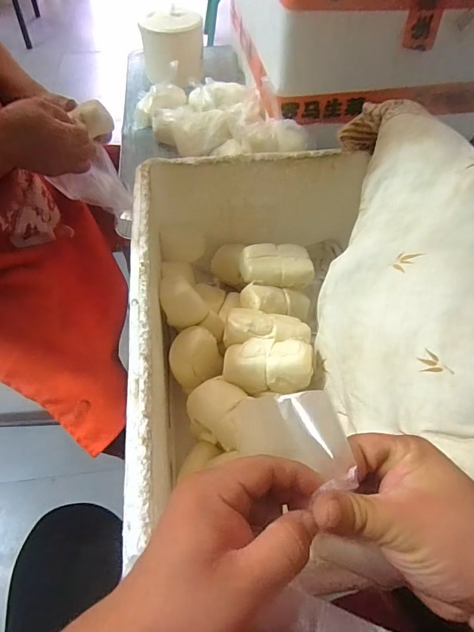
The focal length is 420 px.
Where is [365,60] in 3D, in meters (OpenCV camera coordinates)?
(0.219, -0.437, 0.721)

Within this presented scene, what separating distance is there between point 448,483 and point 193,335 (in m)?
0.340

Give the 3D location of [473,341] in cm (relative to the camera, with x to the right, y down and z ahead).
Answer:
(20.3, 2.2, 36.4)

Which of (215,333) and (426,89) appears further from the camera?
(426,89)

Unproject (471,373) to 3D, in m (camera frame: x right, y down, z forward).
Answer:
(0.196, 0.048, 0.354)

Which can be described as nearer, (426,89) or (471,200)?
(471,200)

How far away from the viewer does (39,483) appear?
2.989 ft

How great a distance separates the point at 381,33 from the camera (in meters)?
0.691

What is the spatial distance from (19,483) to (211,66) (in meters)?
1.098

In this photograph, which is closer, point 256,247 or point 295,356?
point 295,356

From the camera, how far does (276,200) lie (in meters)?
0.631

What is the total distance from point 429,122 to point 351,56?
0.308 m

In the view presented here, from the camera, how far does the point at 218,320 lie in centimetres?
55.7

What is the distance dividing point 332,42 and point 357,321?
519mm

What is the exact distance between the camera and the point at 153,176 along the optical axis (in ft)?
1.861

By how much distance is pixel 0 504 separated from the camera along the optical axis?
881 millimetres

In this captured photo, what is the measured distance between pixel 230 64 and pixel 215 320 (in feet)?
2.796

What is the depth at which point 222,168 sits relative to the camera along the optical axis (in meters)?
0.580

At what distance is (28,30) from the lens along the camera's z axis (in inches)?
87.65

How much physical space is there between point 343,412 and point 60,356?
38.4cm

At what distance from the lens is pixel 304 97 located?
749mm

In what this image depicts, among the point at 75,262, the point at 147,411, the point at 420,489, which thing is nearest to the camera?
the point at 420,489

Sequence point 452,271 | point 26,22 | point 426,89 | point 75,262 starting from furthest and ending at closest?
point 26,22 → point 426,89 → point 75,262 → point 452,271
